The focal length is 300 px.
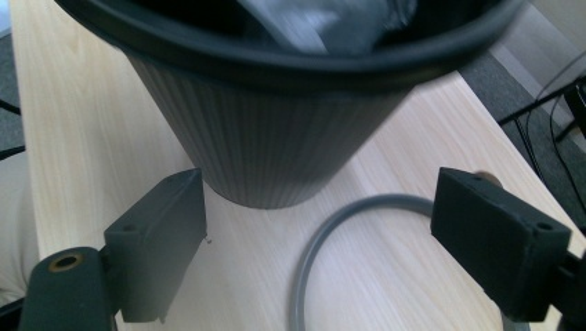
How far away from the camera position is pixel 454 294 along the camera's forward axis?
0.338 metres

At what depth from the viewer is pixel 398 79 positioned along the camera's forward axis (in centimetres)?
10.6

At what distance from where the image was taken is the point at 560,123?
1.294 meters

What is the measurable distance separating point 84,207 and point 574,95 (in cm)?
121.1

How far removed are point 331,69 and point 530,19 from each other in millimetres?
1990

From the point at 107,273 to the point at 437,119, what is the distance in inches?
17.93

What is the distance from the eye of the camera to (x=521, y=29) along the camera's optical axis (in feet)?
5.076

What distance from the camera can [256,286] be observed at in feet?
1.042

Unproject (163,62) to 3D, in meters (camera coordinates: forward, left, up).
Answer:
(0.105, 0.045, 0.036)

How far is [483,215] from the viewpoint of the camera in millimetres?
76

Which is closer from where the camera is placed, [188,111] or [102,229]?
[188,111]

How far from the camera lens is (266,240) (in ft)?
1.106

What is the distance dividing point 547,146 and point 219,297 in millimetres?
1517

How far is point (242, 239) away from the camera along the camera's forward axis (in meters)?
0.335

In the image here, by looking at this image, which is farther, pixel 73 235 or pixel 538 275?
pixel 73 235

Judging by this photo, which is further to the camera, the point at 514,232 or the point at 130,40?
the point at 130,40

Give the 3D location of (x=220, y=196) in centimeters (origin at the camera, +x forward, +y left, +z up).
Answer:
(34.9, 8.4, -3.7)

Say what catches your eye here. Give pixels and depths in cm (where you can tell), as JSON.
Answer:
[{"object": "ring", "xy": [325, 242]}, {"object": "bin wall", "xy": [270, 152], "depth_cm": 18.0}]
